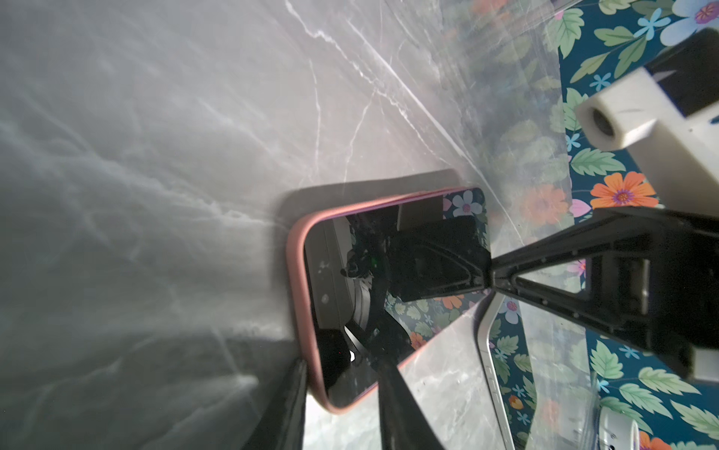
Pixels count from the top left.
Input: How far left or right of the fingertips is the pink phone case at (298,233)?
Output: left by 1.6 cm
Input: To line the tool tip up with the pink phone case at (298,233), do you move up or down in the image?
Output: up
Input: How far in the gripper's pointing direction does the pink phone case at (298,233) lie beyond the fingertips?
Output: about 2.1 cm
